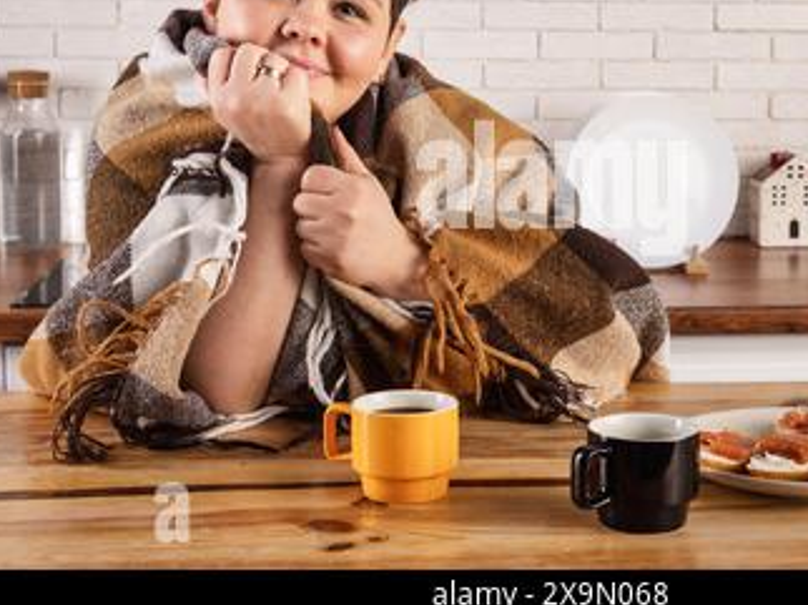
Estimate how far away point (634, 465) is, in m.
1.380
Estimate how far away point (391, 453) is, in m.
1.454
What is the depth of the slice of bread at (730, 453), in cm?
154.7
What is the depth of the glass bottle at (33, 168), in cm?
320.5
